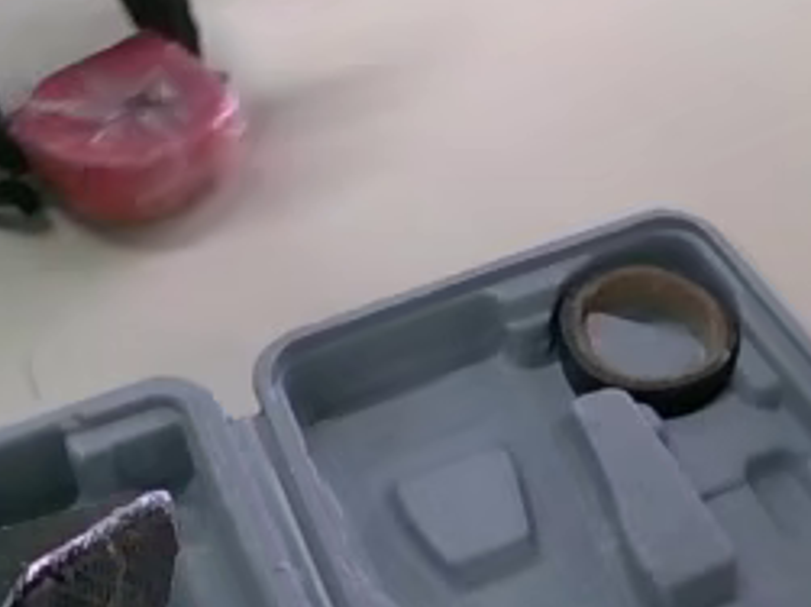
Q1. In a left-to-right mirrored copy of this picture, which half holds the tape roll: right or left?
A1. left

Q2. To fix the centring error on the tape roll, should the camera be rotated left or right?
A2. right

